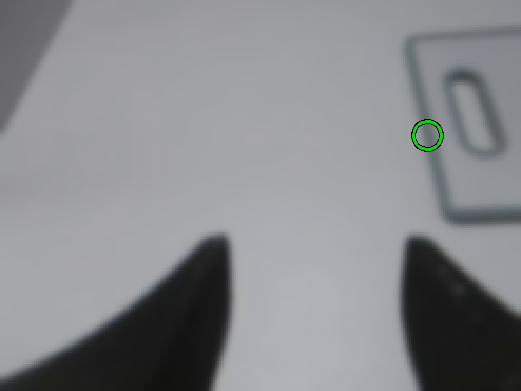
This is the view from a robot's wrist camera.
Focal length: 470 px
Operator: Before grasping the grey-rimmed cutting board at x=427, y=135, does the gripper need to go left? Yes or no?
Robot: no
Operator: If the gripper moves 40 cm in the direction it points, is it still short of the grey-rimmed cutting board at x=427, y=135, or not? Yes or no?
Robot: no
